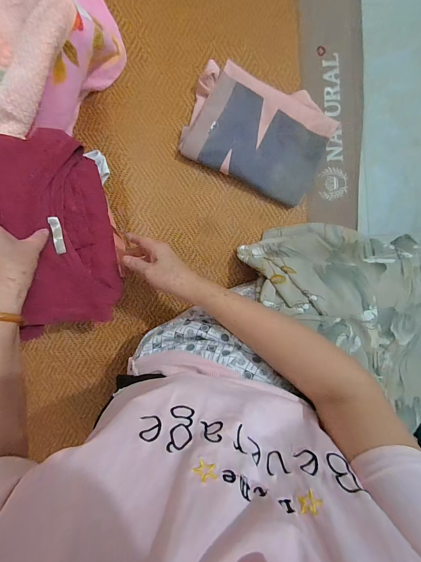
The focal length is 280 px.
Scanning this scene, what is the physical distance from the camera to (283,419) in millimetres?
311

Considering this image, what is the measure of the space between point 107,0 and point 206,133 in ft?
0.96

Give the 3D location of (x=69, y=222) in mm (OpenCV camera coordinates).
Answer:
(-211, -87, 426)

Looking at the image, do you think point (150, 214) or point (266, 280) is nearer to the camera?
point (266, 280)

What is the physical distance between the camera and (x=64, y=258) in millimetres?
424

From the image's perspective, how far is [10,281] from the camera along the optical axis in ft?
1.06

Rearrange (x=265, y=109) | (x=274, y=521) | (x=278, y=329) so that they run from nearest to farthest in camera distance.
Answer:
(x=274, y=521)
(x=278, y=329)
(x=265, y=109)

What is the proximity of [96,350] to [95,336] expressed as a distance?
0.092ft

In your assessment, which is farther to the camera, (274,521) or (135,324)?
(135,324)

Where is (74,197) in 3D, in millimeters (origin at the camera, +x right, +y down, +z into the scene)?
(-202, -124, 424)

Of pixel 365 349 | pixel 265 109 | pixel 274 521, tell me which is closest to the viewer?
pixel 274 521

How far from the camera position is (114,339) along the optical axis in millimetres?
549

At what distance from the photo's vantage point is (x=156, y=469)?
206 millimetres

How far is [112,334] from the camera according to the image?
0.55 metres

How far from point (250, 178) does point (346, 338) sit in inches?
12.34

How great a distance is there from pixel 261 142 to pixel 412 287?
0.34m

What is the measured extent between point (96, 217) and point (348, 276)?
40.2 cm

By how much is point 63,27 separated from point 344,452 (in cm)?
58.3

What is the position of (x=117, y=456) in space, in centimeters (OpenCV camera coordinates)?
(-6.6, 12.5, 20.3)

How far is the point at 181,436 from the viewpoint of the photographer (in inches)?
9.23

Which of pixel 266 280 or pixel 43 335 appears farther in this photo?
pixel 43 335

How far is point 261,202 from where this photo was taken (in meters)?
0.53

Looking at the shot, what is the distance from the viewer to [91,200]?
17.05 inches
